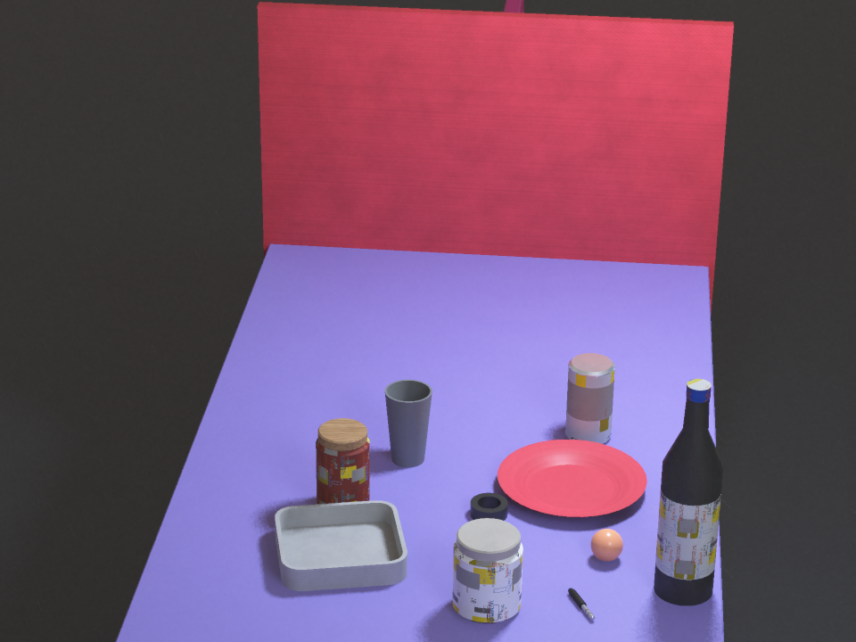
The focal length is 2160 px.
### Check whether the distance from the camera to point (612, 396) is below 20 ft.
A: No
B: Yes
B

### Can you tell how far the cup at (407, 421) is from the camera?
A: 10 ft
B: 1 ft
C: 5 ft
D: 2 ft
A

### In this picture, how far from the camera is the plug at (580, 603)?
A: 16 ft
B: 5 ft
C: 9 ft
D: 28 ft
C

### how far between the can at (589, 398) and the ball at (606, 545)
1 ft.

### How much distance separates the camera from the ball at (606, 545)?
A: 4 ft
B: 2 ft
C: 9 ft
C

